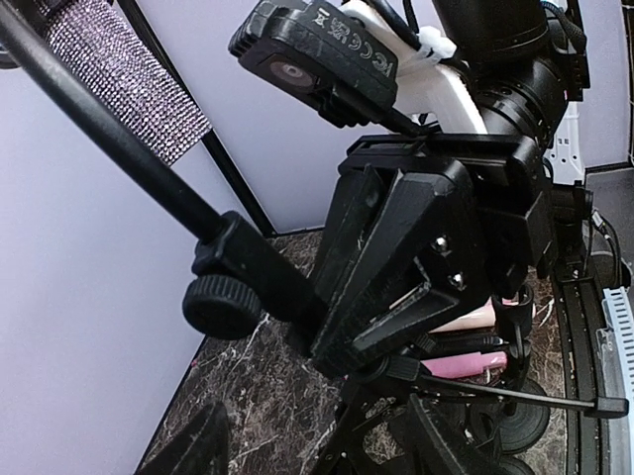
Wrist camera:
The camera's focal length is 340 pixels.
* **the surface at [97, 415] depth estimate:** 0.499 m.
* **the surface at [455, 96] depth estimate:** 0.107 m.
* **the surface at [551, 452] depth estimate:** 0.284 m.
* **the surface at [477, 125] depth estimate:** 0.111 m.
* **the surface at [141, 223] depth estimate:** 0.669 m.
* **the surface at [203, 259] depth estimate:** 0.093 m.
